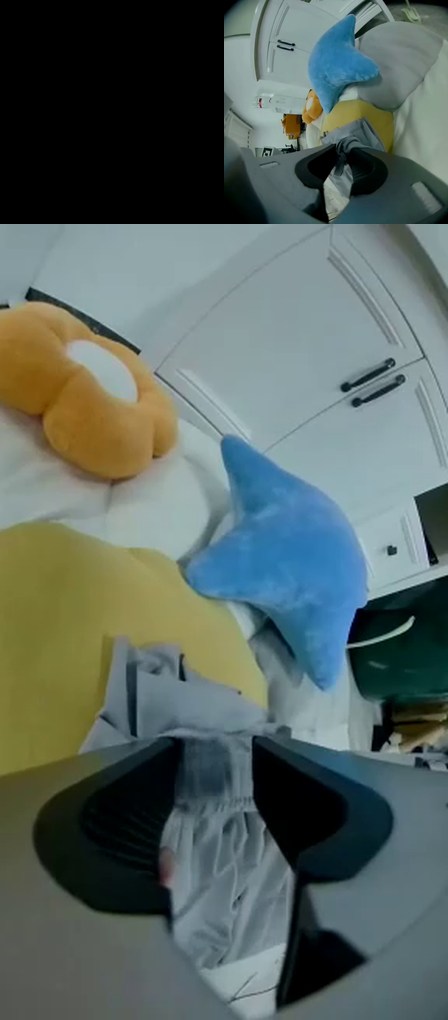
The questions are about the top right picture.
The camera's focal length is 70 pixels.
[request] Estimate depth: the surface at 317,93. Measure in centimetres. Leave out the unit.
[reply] 23.9
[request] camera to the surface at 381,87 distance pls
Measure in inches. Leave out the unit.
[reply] 5.2
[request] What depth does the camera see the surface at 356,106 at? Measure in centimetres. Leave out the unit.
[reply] 17.8
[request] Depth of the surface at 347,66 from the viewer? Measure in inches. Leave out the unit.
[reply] 4.8
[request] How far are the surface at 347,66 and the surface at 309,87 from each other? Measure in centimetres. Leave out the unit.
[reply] 64.4
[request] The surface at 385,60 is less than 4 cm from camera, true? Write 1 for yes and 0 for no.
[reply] 0
